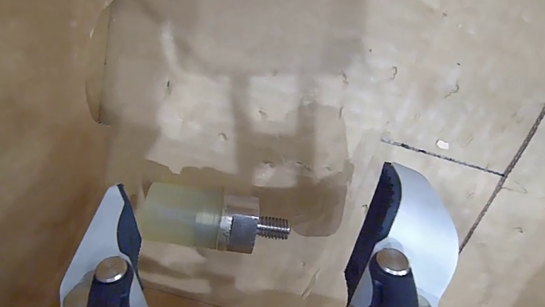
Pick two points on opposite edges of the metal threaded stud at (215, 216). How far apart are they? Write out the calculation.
Real span ≈ 2.5 cm
Opposite edges: (211, 249), (219, 191)
Span in the image = √((219 − 211)² + (249 − 191)²) = 59 px
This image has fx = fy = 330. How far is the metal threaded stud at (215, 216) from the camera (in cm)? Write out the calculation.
Depth = focal length × real span / span in the image = 330 × 2.5 / 59 = 14.0 cm
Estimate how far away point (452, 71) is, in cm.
12.6
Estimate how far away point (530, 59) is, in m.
0.12
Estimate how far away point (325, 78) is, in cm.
13.0
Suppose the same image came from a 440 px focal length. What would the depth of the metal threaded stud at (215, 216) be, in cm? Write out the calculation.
Depth = focal length × real span / span in the image = 440 × 2.5 / 59 = 18.6 cm
